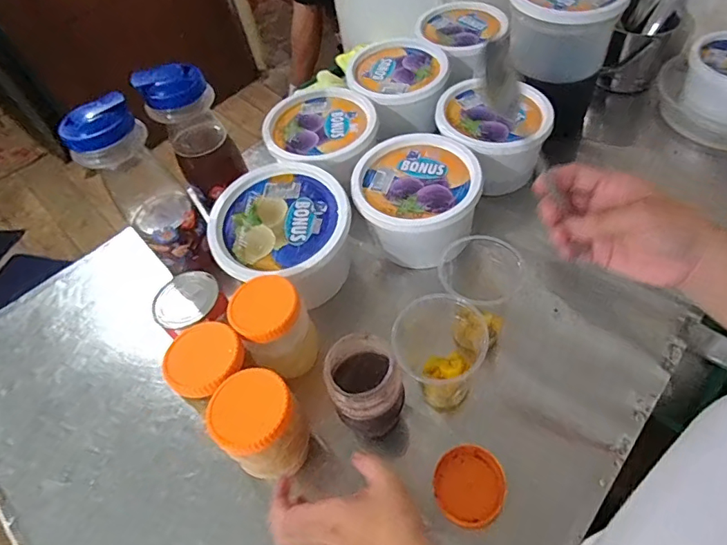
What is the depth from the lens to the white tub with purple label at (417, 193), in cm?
67.2
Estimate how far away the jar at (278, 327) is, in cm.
53.5
